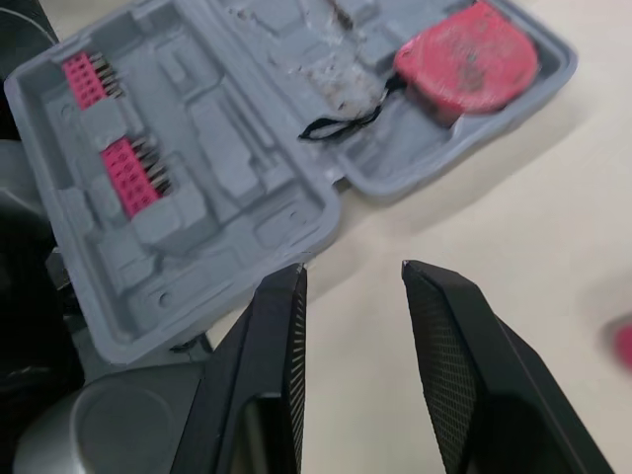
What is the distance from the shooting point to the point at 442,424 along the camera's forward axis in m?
0.074

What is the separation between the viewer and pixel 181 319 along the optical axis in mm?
158

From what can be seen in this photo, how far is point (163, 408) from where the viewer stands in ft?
0.767

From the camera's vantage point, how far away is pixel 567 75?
17.5 centimetres

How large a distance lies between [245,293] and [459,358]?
11.2 centimetres

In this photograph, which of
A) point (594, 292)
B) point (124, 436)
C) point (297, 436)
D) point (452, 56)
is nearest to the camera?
point (297, 436)

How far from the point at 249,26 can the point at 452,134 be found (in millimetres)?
147

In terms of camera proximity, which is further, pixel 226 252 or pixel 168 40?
pixel 168 40

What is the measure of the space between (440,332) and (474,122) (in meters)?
0.133

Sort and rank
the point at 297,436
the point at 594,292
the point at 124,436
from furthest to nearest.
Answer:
the point at 124,436
the point at 594,292
the point at 297,436

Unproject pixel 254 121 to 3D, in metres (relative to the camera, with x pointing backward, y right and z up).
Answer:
(-0.197, -0.032, 0.059)

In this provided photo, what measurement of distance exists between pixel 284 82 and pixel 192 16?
3.22 inches

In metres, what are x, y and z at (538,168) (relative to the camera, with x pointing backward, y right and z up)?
(-0.181, 0.103, 0.033)

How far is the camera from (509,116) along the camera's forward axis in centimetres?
17.2

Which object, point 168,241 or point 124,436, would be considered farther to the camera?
point 124,436

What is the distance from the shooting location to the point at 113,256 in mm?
184

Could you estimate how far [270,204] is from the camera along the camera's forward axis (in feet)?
0.598

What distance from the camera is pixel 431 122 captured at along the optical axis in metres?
0.189

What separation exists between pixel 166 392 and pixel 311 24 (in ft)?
0.794

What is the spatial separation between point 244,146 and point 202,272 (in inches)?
2.50

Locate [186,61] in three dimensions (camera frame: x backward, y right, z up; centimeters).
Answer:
(-22.7, -7.8, 10.4)

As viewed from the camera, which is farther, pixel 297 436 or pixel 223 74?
pixel 223 74

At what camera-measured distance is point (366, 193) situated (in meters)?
0.170
